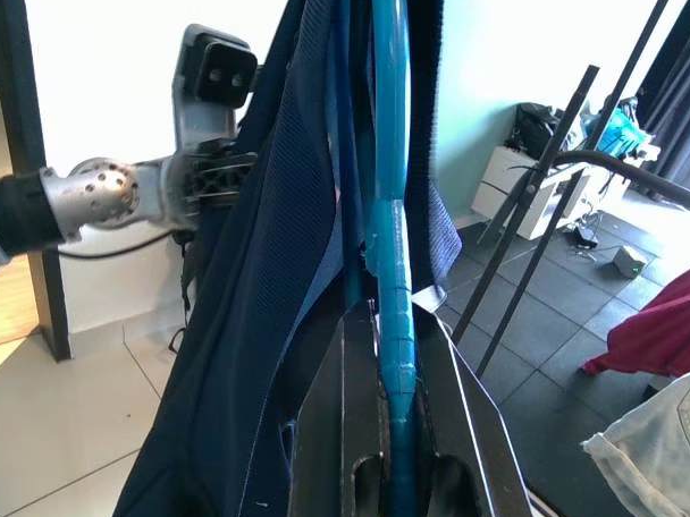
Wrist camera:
Please tell me the depth of the surface at x=321, y=404 as seen from the camera.
(A) 7.3 centimetres
(B) 4.3 centimetres
A
The surface at x=225, y=48 vs the surface at x=271, y=197: is the first one nearer the camera?
(A) Yes
(B) No
B
What is the distance between the camera and the surface at x=394, y=488?
(A) 7.0 centimetres
(B) 4.9 centimetres
(C) 3.4 centimetres
A
